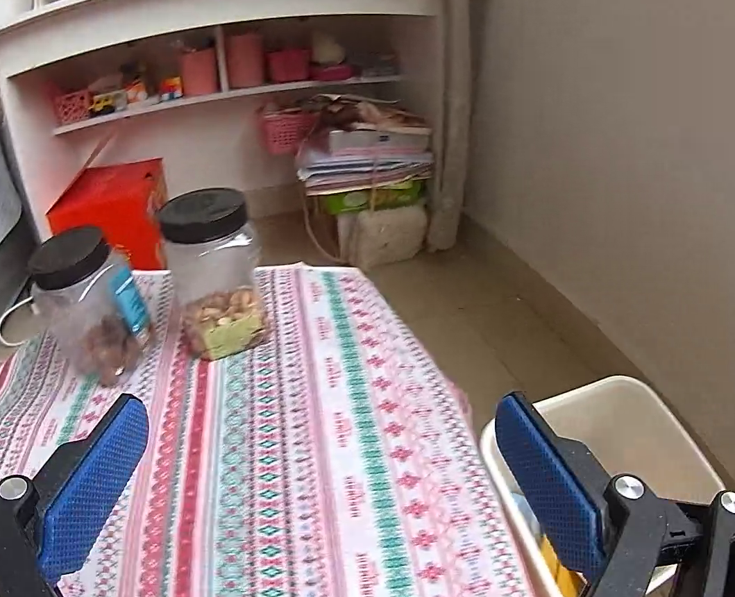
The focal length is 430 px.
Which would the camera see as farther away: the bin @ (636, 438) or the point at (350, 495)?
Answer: the bin @ (636, 438)
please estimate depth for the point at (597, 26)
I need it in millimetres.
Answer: roughly 561 mm
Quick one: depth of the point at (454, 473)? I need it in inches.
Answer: roughly 13.3 in
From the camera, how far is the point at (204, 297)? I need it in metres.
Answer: roughly 0.415 m
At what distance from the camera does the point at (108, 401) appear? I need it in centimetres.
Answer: roughly 39.2 cm
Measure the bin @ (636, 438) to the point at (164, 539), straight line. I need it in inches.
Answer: roughly 19.2 in
